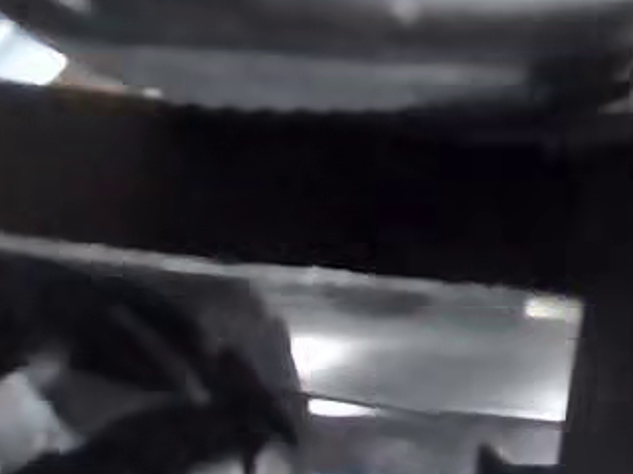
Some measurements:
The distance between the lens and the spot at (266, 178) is 69mm.
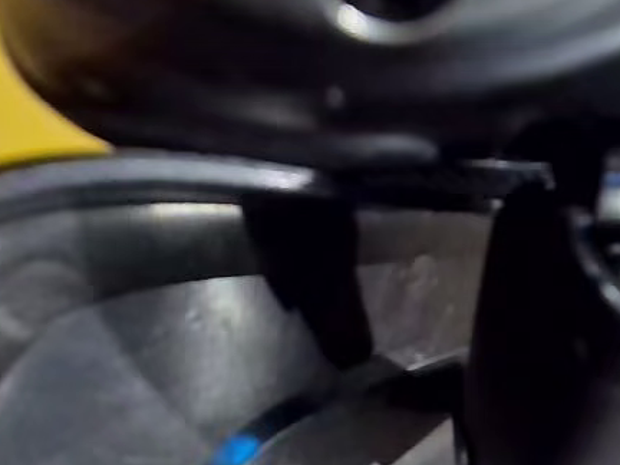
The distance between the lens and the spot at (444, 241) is 65mm.
